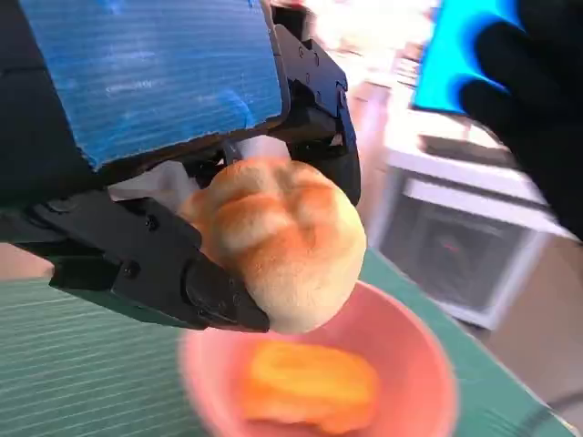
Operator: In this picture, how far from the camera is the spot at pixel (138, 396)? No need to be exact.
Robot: about 30 centimetres
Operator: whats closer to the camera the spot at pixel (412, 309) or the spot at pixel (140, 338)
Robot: the spot at pixel (140, 338)
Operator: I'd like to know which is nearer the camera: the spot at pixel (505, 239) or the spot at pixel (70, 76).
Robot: the spot at pixel (70, 76)
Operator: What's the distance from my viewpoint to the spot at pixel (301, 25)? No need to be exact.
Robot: about 145 centimetres
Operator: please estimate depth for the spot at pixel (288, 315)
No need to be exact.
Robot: about 13 centimetres
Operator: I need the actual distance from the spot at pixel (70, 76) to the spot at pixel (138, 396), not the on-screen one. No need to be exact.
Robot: about 32 centimetres
